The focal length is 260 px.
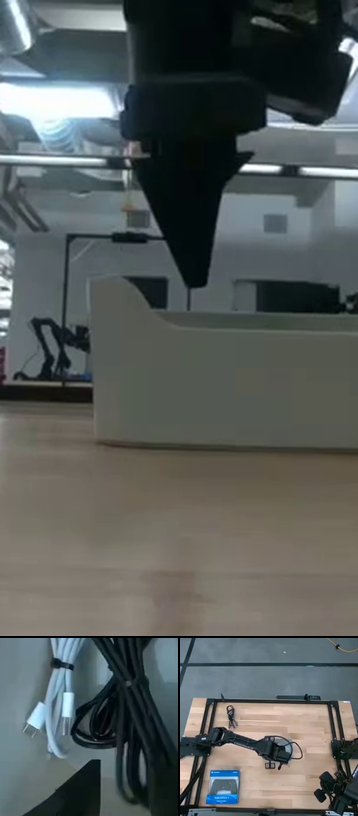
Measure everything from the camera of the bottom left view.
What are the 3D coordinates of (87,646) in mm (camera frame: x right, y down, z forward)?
(-1, -57, 184)

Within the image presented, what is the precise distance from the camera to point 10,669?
157mm

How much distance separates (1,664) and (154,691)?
10.0cm

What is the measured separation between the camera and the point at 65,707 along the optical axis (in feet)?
0.55

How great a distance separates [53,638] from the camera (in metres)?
0.18

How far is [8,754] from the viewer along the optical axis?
0.536 ft

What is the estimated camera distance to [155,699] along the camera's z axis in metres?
0.18

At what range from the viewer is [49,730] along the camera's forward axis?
6.54 inches

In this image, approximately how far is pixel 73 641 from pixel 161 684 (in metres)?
0.07

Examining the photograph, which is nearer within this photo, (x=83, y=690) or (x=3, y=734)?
(x=3, y=734)

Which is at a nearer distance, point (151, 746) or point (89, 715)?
point (151, 746)

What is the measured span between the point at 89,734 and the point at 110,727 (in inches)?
0.75

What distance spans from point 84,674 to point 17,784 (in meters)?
0.09

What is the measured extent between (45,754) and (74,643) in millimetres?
82

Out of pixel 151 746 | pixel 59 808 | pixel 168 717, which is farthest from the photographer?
pixel 168 717

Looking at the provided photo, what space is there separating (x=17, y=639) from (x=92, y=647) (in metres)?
0.05

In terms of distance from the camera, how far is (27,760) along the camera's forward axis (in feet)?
0.58

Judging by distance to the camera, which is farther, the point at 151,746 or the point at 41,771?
the point at 41,771

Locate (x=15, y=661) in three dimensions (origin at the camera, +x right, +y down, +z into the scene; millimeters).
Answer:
(-44, -40, 159)

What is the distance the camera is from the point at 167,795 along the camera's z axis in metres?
0.08

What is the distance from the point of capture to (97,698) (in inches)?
7.04

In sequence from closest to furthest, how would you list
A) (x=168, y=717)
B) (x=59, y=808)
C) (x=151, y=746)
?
(x=59, y=808)
(x=151, y=746)
(x=168, y=717)

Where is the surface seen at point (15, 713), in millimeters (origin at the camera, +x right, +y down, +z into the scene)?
(-46, -9, 164)
